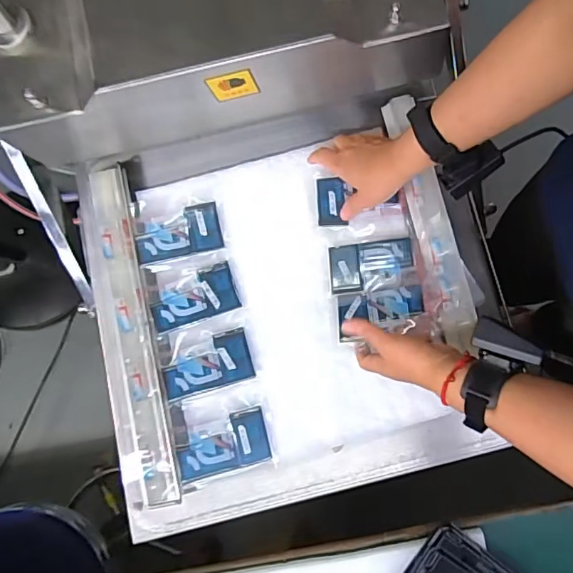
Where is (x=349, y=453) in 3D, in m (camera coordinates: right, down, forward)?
(0.081, 0.202, 0.613)

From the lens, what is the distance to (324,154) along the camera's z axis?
0.595 metres

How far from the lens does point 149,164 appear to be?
701 millimetres

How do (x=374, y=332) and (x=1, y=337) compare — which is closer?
(x=374, y=332)

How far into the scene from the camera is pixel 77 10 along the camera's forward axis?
0.553 m

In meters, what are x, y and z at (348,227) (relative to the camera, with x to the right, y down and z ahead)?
(0.082, -0.076, 0.629)

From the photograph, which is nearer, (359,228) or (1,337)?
(359,228)

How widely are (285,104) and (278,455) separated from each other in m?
0.420

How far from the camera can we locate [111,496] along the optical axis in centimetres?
123.3

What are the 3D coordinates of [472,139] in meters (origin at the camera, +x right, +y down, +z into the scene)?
(0.189, -0.149, 0.475)

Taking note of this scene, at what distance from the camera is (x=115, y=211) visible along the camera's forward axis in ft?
2.177

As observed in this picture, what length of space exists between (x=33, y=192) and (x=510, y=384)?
1.985 feet

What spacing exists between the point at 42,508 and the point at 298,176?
71.4 centimetres

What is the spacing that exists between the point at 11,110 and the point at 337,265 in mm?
387

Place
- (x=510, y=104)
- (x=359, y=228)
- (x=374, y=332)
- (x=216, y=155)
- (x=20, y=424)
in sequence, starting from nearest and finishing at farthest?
(x=510, y=104)
(x=374, y=332)
(x=359, y=228)
(x=216, y=155)
(x=20, y=424)

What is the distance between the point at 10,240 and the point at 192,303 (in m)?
0.994

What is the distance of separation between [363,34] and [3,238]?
1.149m

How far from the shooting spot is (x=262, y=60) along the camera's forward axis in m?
0.516

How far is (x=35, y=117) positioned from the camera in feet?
1.892

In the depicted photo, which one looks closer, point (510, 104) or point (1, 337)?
point (510, 104)

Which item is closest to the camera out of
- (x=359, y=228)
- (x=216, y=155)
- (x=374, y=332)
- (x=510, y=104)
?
(x=510, y=104)

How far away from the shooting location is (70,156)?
658mm

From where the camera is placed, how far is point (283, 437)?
606 millimetres
